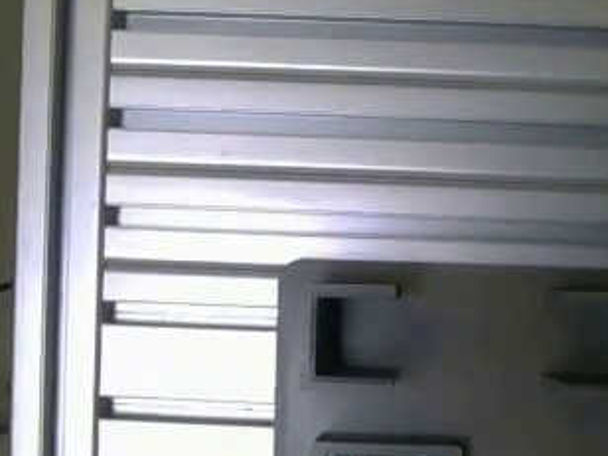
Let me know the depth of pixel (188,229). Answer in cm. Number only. 32.7
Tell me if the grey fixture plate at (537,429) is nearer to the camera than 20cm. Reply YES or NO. NO
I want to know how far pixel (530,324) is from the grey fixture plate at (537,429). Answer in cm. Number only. 4.2
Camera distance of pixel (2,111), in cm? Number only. 119.9
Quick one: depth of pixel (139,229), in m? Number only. 0.329
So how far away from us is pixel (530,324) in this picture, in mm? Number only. 301
